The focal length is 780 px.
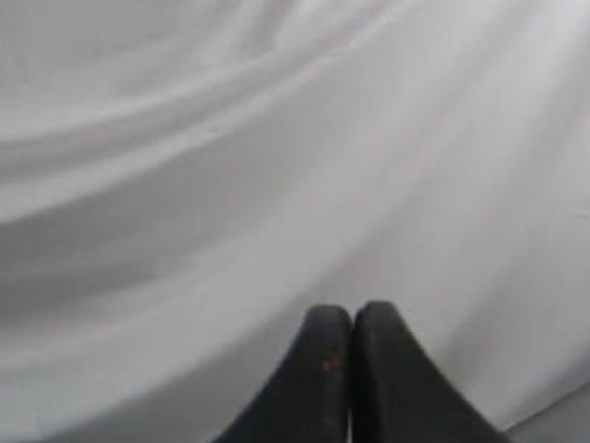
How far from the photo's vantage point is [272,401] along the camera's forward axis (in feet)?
0.301

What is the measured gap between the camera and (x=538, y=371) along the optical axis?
3.861ft

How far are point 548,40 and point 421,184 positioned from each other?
0.274 metres

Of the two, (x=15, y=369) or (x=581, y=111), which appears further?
(x=15, y=369)

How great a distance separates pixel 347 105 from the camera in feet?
3.661

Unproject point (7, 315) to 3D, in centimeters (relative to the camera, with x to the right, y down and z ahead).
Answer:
(-43.8, 14.2, 124.0)

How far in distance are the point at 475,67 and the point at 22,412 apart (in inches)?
33.88

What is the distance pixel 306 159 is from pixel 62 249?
38.7cm

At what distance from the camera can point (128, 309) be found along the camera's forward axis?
1219mm

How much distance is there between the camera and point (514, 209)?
44.52 inches

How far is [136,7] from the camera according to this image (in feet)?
3.710

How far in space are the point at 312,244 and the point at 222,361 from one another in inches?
8.92

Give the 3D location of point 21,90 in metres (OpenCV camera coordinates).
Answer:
(-0.394, -0.190, 1.153)

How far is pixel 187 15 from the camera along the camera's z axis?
1122 mm

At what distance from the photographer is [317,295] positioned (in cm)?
117.5

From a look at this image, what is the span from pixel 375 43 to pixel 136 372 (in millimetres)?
611

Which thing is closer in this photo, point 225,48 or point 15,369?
point 225,48

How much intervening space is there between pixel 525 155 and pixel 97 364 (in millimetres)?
720

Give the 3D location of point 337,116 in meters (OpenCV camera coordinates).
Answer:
(0.062, -0.153, 1.120)

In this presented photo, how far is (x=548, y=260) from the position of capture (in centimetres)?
114.2
